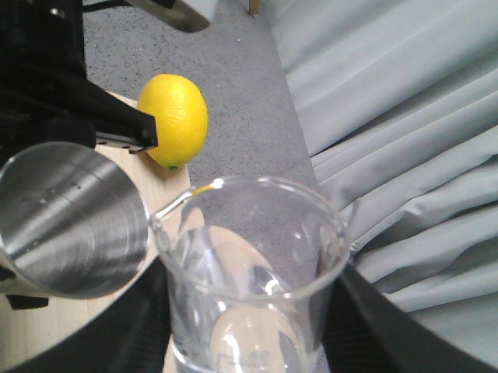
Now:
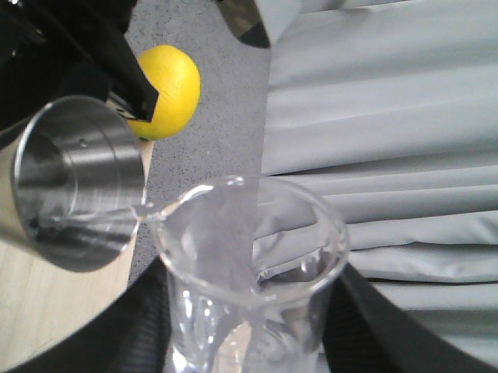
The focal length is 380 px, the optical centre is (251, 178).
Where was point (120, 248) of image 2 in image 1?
[137, 267]
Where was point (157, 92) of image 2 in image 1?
[152, 117]
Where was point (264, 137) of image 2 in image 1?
[298, 119]
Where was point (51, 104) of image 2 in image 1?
moved
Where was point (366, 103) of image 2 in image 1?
[385, 41]
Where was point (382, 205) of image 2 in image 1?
[443, 133]
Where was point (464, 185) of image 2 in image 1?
out of view
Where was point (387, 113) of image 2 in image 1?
[410, 39]
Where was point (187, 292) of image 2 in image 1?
moved
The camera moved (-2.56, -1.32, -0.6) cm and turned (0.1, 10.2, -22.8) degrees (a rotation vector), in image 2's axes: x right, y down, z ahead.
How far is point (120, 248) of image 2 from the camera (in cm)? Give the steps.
Same point in image 1: (137, 267)
Lens distortion: small
Corrected for the turn = (137, 267) rotated by (-0.1, -10.2, 22.8) degrees = (31, 206)
Parallax in x = 31 − 120 = -89 px
Pixels from centre = 31 − 251 = -220 px
Depth = (focal length × move right − pixels from centre × move ahead) ÷ parallax = (380 × (-2.56) − (-220) × (-0.6)) ÷ (-89) = (-972.8 − 132) ÷ (-89) = -1104.8 ÷ (-89) = 12.4 cm
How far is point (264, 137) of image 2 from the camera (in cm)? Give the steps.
Same point in image 1: (298, 119)
Lens distortion: small
Corrected for the turn = (298, 119) rotated by (-0.1, -10.2, 22.8) degrees = (251, 130)
Parallax in x = 251 − 264 = -13 px
Pixels from centre = 251 − 251 = 0 px
Depth = (focal length × move right − pixels from centre × move ahead) ÷ parallax = (380 × (-2.56) − 0 × (-0.6)) ÷ (-13) = (-972.8 − 0) ÷ (-13) = -972.8 ÷ (-13) = 74.8 cm
